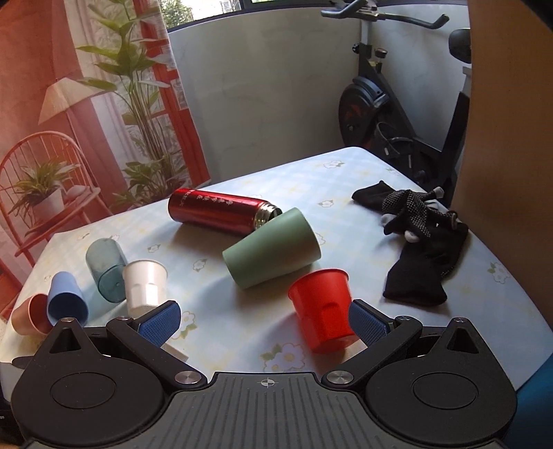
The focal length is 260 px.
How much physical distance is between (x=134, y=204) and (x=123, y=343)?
1096 mm

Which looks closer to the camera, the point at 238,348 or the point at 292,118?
the point at 238,348

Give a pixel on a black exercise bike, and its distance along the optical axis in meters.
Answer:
(380, 114), 0.930 meters

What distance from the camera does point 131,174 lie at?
37.31 inches

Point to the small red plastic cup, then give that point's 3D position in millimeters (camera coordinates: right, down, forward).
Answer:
(322,311), at (51, 62, 221)

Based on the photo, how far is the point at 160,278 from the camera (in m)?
0.315

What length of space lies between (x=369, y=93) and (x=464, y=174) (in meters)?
0.834

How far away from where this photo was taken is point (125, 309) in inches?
13.08

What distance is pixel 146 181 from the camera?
39.72 inches

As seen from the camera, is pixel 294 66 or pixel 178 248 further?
pixel 294 66

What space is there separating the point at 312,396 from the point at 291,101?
150.6cm

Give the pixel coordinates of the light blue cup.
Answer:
(66, 301)

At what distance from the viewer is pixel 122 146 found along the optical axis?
2.857ft

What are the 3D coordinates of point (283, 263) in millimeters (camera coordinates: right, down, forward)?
(21, 25, 294)

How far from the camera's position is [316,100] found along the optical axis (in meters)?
1.313

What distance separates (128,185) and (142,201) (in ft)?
0.345

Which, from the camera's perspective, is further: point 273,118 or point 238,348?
point 273,118

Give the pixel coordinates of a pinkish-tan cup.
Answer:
[28, 316]

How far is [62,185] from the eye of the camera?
2.432 feet

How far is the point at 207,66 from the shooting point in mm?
1090

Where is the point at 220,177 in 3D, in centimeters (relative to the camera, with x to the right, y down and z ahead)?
(-27.3, -38.8, 151.7)
